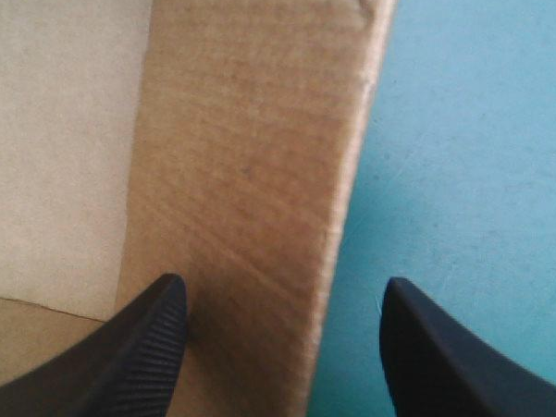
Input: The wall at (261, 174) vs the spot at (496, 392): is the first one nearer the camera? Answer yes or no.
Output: No
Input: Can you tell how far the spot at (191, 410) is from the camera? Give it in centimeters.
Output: Looks like 13.4 cm.
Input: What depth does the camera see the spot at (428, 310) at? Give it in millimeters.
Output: The spot at (428, 310) sits about 101 mm away.
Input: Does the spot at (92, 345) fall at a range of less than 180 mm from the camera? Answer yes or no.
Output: Yes
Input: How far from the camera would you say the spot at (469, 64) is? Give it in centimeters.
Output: About 18.0 cm.
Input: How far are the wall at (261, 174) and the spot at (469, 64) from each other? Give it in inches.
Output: Approximately 4.7 in.
